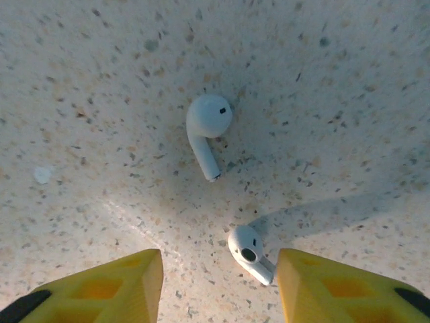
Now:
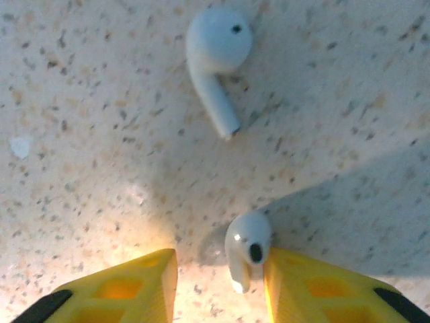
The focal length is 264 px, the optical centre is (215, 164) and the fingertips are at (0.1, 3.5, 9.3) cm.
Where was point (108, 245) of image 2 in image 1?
[107, 257]
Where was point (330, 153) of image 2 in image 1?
[282, 194]
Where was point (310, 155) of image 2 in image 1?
[268, 195]
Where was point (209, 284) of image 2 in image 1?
[188, 290]
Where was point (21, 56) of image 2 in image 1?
[56, 107]
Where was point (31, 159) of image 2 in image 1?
[50, 184]
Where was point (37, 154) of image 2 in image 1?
[56, 181]
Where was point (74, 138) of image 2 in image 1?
[90, 171]
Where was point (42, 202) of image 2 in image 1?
[54, 219]
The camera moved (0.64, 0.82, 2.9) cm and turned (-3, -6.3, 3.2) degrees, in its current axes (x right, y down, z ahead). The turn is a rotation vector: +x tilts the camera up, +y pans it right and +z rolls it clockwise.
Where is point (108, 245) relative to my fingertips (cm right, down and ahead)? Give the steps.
Match in image 1: (107, 257)
Lens distortion: small
With the camera's turn undone = (107, 257) rotated by (3, 6.3, -3.2) degrees = (146, 243)
Disparity in x = 146 - 108 = 38 px
Pixels from centre = 146 - 215 = -69 px
Depth = (focal length * move right - pixels from centre * move ahead) / disparity = (264 * 0.64 - (-69) * 2.9) / 38 = (168.96 - (-200.1)) / 38 = 369.06 / 38 = 9.7 cm
Right of the camera = (x - centre x) * depth / focal length = (108 - 215) * 9.7 / 264 = -3.9 cm
Down from the camera = (y - centre y) * depth / focal length = (245 - 164) * 9.7 / 264 = 3.0 cm
Offset = (right, down, depth) - fingertips = (-3.9, 3.0, 9.7) - (0.1, 3.5, 9.3) = (-4.0, -0.5, 0.4) cm
Would the fingertips close on that exact spot? maybe
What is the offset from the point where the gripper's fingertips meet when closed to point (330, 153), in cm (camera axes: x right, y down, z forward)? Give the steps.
Match in image 1: (282, 194)
Lens distortion: small
With the camera's turn undone = (282, 194) rotated by (3, 6.3, -3.2) degrees = (315, 176)
Disparity in y = 176 - 153 = 23 px
Pixels from centre = 176 - 164 = 12 px
Depth = (focal length * move down - pixels from centre * move ahead) / disparity = (264 * 0.82 - 12 * 2.9) / 23 = (216.48 - 34.8) / 23 = 181.68 / 23 = 7.9 cm
Right of the camera = (x - centre x) * depth / focal length = (330 - 215) * 7.9 / 264 = 3.4 cm
Down from the camera = (y - centre y) * depth / focal length = (153 - 164) * 7.9 / 264 = -0.3 cm
Offset = (right, down, depth) - fingertips = (3.4, -0.3, 7.9) - (0.1, 3.5, 9.3) = (3.3, -3.8, -1.4) cm
Would the fingertips close on that exact spot? no
